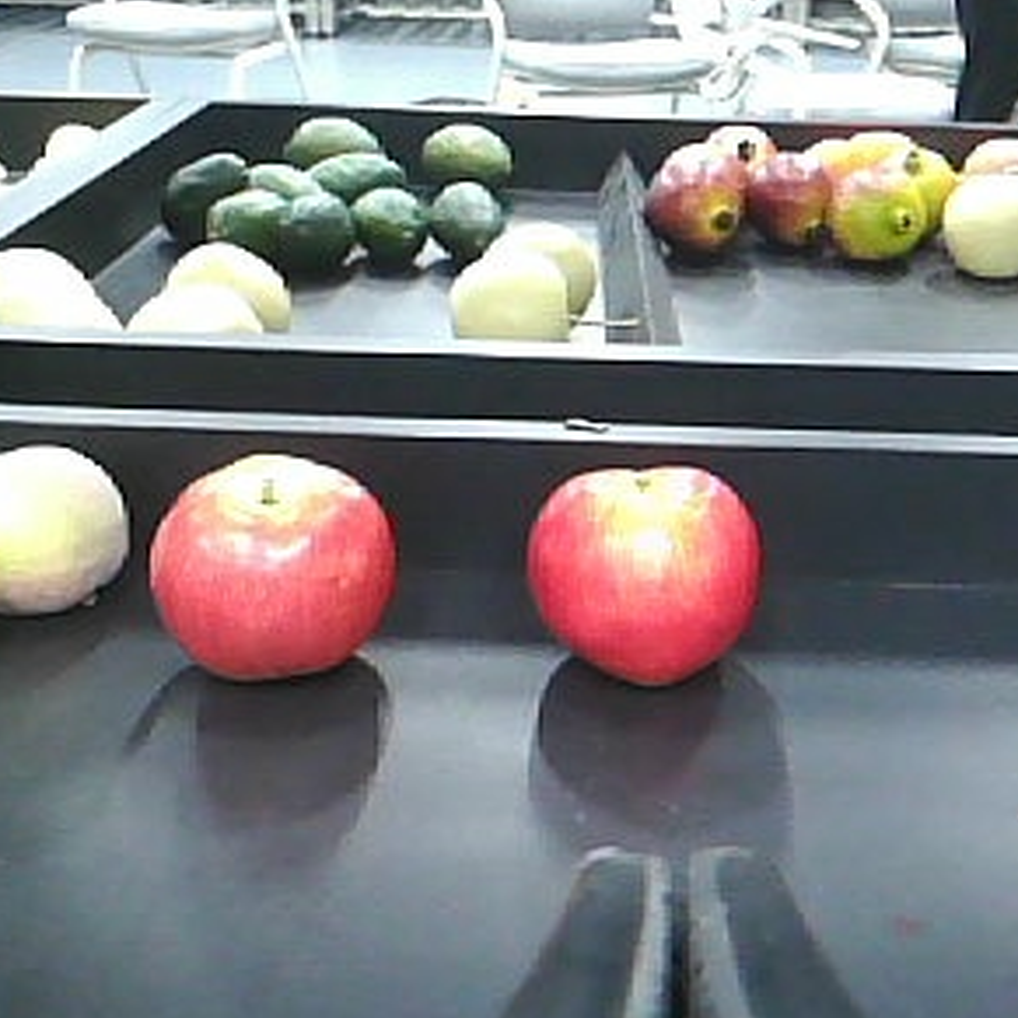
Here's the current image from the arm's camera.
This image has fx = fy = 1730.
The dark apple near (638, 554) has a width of ten centimetres.
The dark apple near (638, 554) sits seventy centimetres from the camera.
